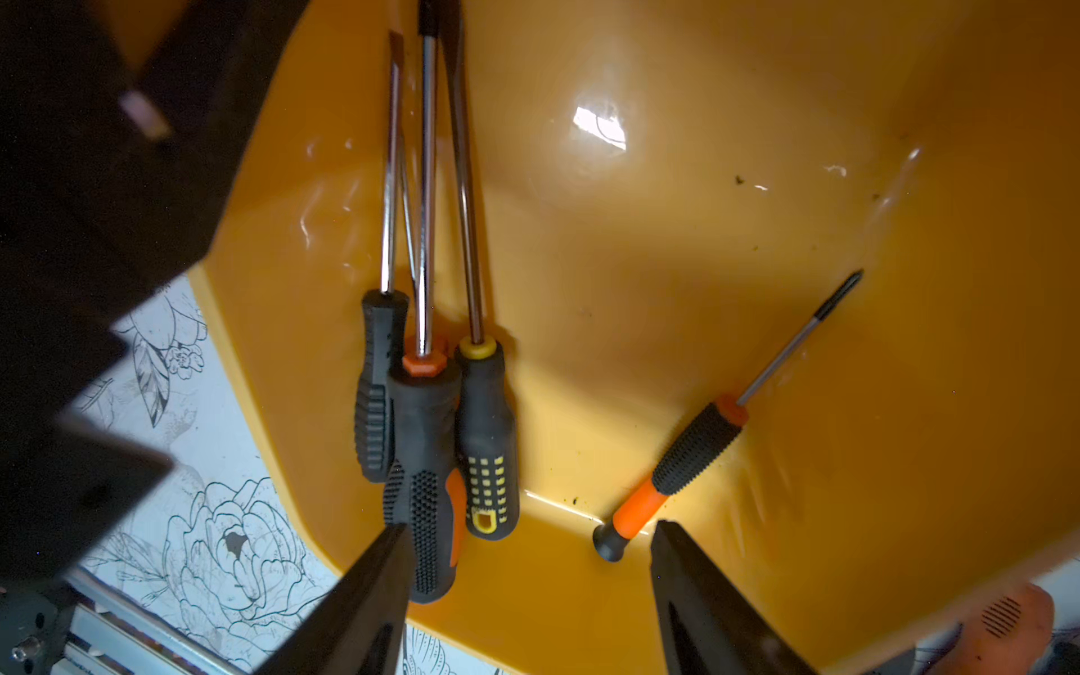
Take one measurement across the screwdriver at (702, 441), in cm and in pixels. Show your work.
True size ≈ 14.3 cm
Edges: (597, 551), (862, 274)
Size in pixels = sqrt((862 - 597)^2 + (551 - 274)^2) = 383 px
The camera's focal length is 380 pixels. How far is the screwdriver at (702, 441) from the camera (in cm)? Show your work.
Distance = focal length * true size / size in pixels = 380 * 14.3 / 383 = 14.2 cm
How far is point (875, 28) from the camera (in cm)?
8.6
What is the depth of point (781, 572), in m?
0.114
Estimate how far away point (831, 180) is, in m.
0.100
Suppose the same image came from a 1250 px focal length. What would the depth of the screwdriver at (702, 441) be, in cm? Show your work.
Distance = focal length * true size / size in pixels = 1250 * 14.3 / 383 = 46.7 cm
